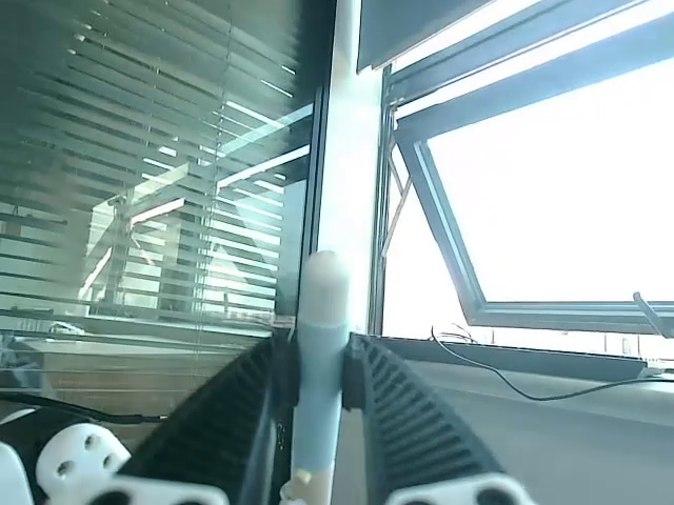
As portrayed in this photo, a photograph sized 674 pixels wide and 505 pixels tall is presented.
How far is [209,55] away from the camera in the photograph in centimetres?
84.1

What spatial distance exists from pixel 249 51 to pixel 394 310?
58.7 cm

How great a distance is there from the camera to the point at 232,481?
0.256 ft

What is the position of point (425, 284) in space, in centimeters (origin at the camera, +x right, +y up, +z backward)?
(17.3, -7.2, -108.0)

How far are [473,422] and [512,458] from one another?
5.9 cm

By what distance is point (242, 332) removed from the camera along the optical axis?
32.32 inches

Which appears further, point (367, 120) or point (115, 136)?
point (367, 120)

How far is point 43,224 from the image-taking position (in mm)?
661

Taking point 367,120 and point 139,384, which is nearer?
point 139,384

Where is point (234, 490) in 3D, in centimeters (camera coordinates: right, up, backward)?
(-1.8, -3.8, -7.6)

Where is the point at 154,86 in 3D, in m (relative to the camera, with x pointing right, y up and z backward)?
(-0.321, 0.274, -0.784)

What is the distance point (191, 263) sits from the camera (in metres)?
0.785

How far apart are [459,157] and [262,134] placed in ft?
1.437

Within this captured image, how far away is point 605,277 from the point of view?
0.929 meters

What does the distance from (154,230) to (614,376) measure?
0.656 meters

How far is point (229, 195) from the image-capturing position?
0.839 m

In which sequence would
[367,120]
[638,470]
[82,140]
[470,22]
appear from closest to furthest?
[638,470] < [82,140] < [470,22] < [367,120]

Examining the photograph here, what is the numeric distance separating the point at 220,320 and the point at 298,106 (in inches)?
17.26

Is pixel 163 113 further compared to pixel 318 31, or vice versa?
pixel 318 31

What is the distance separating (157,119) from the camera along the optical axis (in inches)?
30.76

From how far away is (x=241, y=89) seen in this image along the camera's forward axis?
2.863ft

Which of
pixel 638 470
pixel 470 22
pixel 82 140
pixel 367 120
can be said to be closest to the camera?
pixel 638 470

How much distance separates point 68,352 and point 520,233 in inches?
33.84
